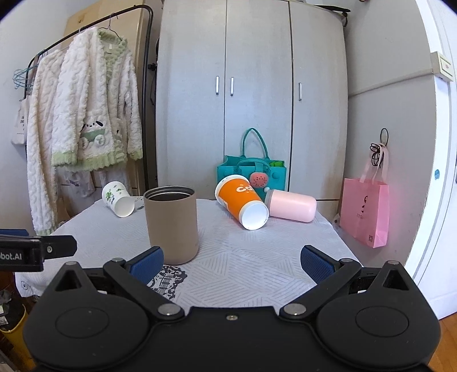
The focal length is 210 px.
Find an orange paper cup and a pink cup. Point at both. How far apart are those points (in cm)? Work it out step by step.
Orange paper cup: pixel (235, 194), depth ≈ 43.4 cm
Pink cup: pixel (289, 205), depth ≈ 44.0 cm
Difference across the image ≈ 11.7 cm
Depth difference = 44.0 - 43.4 = 0.6 cm
Straight-line distance = sqrt(difference across the image^2 + depth difference^2) = sqrt(11.7^2 + 0.6^2) = 11.7 cm
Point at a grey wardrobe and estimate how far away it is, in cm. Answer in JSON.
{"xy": [229, 75], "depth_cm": 91.7}
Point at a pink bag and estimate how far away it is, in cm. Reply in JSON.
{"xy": [365, 199], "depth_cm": 79.5}
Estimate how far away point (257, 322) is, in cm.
5.1
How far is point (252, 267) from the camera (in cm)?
29.5
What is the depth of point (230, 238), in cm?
37.2
